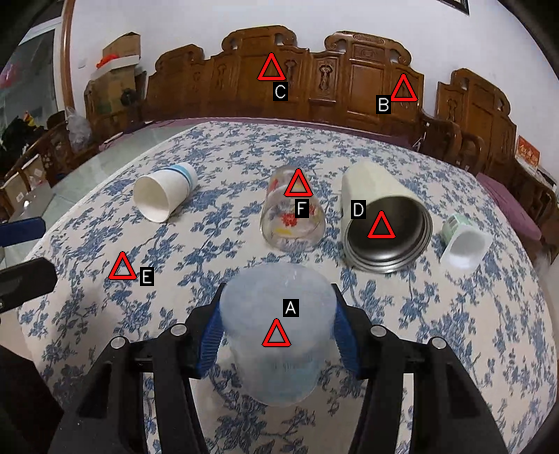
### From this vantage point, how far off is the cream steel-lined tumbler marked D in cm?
21.5 centimetres

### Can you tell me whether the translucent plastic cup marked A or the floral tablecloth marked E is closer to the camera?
the translucent plastic cup

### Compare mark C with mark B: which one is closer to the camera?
mark B

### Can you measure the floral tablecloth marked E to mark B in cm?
143.8 centimetres

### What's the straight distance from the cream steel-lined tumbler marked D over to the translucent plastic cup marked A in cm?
18.5 centimetres

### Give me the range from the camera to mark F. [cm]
22.6 centimetres

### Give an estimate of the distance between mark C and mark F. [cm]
130.4 centimetres

